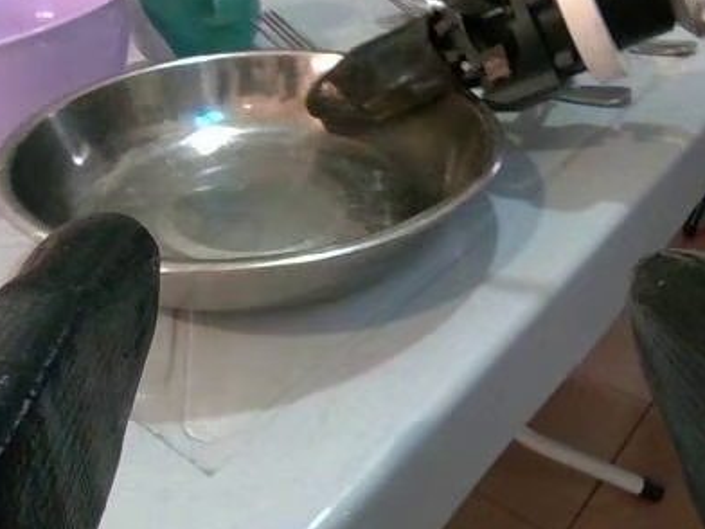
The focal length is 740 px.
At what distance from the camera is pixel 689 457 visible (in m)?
0.089

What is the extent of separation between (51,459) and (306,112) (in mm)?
255

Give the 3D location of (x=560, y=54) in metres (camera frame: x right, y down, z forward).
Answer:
(0.068, -0.069, 0.239)

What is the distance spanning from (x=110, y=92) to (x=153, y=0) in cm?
10.8

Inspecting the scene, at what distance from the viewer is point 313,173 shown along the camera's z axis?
282mm

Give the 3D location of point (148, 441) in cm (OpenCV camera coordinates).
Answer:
(-4.9, 4.2, 17.8)

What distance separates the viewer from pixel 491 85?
24.8cm

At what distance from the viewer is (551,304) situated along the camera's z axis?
0.661 ft

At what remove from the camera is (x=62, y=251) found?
8.2 centimetres

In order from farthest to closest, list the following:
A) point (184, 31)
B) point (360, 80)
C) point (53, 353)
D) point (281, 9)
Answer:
1. point (281, 9)
2. point (184, 31)
3. point (360, 80)
4. point (53, 353)

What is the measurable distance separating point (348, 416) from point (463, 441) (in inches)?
1.13

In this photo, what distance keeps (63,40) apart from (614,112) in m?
0.219

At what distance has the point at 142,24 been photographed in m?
0.387

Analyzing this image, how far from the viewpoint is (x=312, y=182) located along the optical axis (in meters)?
0.277

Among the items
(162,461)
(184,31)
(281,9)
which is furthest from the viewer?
(281,9)

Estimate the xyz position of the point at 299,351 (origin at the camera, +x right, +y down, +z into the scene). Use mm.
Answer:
(-14, 23, 198)

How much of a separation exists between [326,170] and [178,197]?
57 mm

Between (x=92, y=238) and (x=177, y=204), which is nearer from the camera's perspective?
(x=92, y=238)

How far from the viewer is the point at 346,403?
179mm

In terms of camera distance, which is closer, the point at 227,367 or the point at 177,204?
the point at 227,367

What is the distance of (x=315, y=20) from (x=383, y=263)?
0.299m

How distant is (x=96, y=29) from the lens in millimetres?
294

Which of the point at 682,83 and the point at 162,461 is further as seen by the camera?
the point at 682,83
